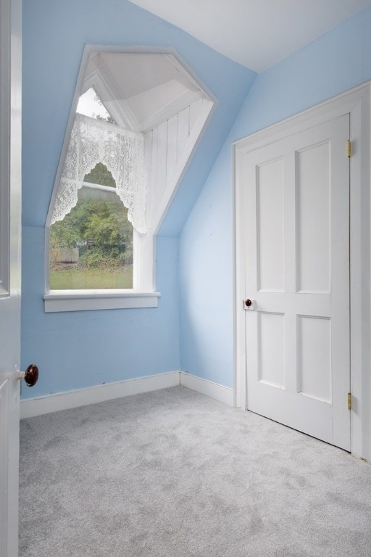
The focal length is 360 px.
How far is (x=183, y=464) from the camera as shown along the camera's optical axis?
1850 mm

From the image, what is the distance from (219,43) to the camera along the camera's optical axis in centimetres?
220

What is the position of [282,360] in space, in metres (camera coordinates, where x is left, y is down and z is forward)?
(-0.64, 0.54, 2.34)

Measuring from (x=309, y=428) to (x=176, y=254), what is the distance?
1801mm

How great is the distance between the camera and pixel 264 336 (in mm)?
2467

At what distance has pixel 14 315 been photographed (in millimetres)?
828

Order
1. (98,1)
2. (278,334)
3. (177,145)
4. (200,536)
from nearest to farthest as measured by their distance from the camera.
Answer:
(200,536)
(98,1)
(278,334)
(177,145)

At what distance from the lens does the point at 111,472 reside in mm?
1773

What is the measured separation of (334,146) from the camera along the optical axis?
202 cm

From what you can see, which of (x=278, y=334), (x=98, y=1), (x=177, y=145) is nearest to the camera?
(x=98, y=1)

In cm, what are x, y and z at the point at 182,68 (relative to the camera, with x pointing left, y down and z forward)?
(2, -132, 224)

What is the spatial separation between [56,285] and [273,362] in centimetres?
168

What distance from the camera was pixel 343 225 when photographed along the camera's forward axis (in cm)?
197

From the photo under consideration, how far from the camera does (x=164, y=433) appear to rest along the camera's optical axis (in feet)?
7.28

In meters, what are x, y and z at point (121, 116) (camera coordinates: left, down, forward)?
(0.52, -1.31, 2.88)

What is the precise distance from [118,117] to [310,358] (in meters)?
2.32

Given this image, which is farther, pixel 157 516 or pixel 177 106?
pixel 177 106

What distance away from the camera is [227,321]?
2.73 m

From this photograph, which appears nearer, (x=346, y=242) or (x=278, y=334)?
(x=346, y=242)

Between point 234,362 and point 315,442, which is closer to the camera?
point 315,442

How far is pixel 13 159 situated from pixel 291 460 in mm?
1890

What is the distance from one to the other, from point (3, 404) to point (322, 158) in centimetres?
203

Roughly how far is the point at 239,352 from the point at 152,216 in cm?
134
